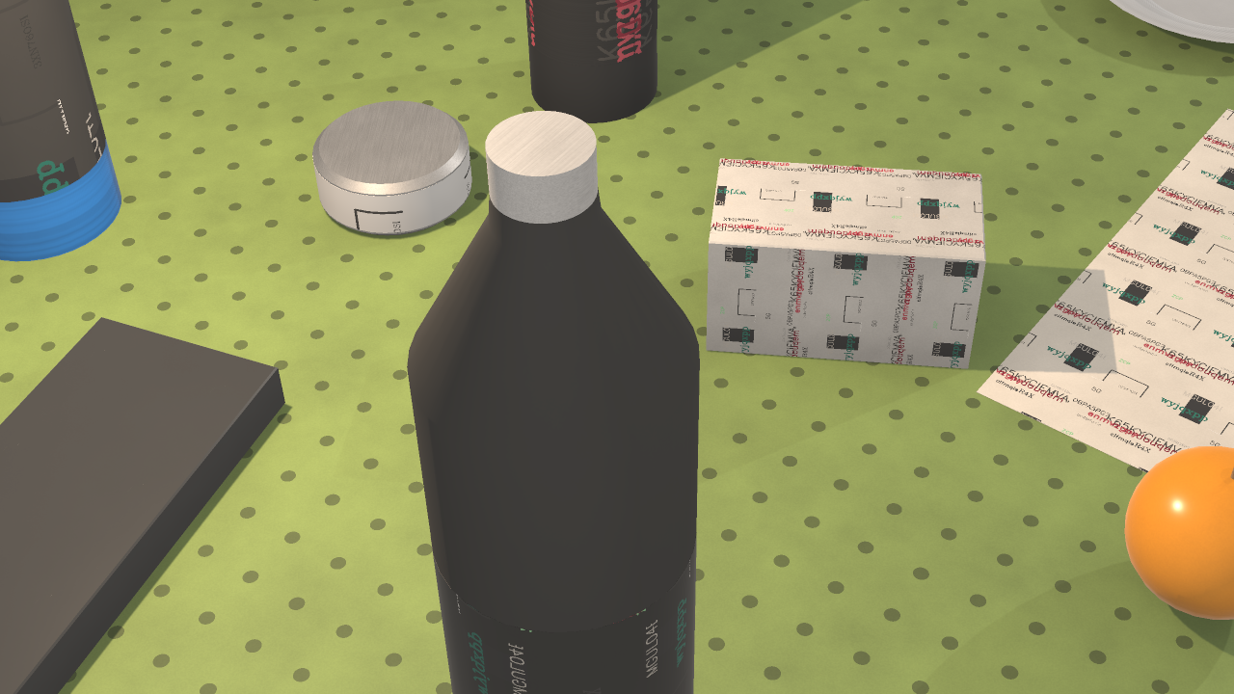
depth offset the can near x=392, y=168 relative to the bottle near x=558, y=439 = 434 mm.
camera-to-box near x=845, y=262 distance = 805 mm.
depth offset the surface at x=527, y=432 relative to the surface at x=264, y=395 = -331 mm.
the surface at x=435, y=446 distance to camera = 502 mm.
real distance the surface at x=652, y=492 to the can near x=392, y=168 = 450 mm.
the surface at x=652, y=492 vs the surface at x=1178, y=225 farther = The surface at x=1178, y=225.
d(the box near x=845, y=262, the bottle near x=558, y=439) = 354 mm.
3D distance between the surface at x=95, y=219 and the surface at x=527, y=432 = 523 mm.
